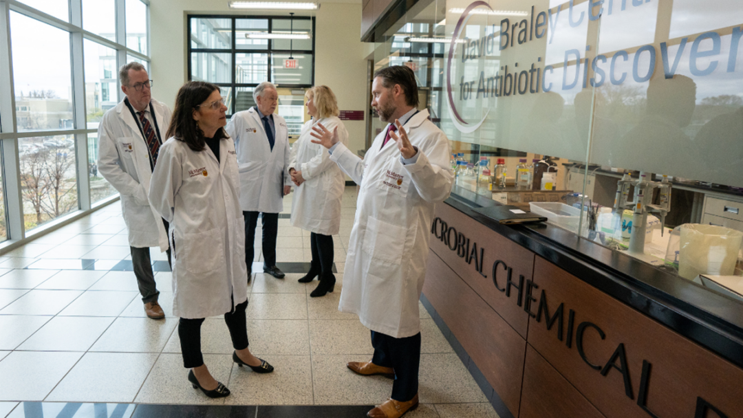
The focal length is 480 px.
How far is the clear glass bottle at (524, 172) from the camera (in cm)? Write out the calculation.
Edge pixels: (524, 158), (523, 189)
Physical size ≈ 19.2 cm
Size in the image = √((524 - 523)² + (189 - 158)²) = 31 px
Depth = focal length × physical size / size in the image = 480 × 19.2 / 31 = 297.3 cm
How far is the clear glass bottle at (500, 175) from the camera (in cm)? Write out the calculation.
Edge pixels: (501, 158), (499, 189)
Physical size ≈ 20.7 cm
Size in the image = √((501 - 499)² + (189 - 158)²) = 31 px
Depth = focal length × physical size / size in the image = 480 × 20.7 / 31 = 320.5 cm
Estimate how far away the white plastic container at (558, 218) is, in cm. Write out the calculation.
Edge pixels: (529, 203), (580, 222)
Physical size ≈ 26.2 cm
Size in the image = √((580 - 529)² + (222 - 203)²) = 54 px
Depth = focal length × physical size / size in the image = 480 × 26.2 / 54 = 232.9 cm
